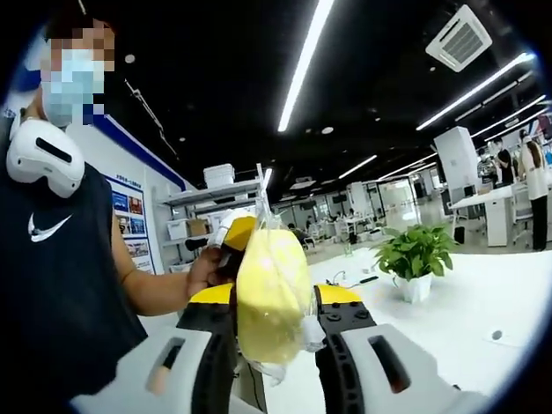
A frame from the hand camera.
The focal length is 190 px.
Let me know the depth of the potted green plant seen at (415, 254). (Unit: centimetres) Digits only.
51
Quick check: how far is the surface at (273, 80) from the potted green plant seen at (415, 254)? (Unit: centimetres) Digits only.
214
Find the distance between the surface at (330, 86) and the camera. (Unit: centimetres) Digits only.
200
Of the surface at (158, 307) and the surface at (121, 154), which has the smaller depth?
surface at (158, 307)
